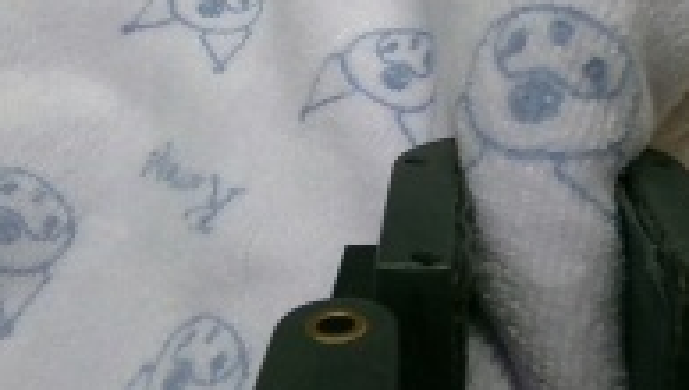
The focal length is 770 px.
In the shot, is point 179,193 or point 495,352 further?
point 179,193

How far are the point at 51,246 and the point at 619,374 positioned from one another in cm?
8.2

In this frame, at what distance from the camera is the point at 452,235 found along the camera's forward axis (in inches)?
3.03

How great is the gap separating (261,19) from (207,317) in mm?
62

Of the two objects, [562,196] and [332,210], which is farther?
[332,210]

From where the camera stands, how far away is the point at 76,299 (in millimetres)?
113

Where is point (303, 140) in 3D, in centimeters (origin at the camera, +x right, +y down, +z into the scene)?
(-0.6, -0.8, 11.8)

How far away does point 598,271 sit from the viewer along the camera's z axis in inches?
3.31

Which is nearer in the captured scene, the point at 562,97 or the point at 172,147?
the point at 562,97

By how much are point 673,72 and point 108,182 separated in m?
0.09

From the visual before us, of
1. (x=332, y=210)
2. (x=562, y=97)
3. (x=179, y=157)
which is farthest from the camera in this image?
(x=179, y=157)

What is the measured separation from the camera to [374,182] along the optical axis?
10.5 cm

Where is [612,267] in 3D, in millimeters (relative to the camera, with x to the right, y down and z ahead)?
(31, 8, 85)

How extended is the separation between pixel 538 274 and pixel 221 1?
3.51 inches

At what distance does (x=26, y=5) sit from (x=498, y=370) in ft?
0.39

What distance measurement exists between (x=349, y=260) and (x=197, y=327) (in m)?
0.03

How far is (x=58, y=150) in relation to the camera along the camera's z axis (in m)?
0.13

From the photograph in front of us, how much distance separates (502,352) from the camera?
0.09 m

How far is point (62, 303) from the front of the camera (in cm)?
11.3

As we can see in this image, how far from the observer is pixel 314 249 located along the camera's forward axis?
0.332 feet

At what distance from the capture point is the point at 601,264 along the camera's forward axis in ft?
0.28

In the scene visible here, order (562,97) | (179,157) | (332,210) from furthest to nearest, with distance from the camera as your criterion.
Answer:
(179,157)
(332,210)
(562,97)

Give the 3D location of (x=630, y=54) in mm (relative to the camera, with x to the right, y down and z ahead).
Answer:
(32, -16, 83)
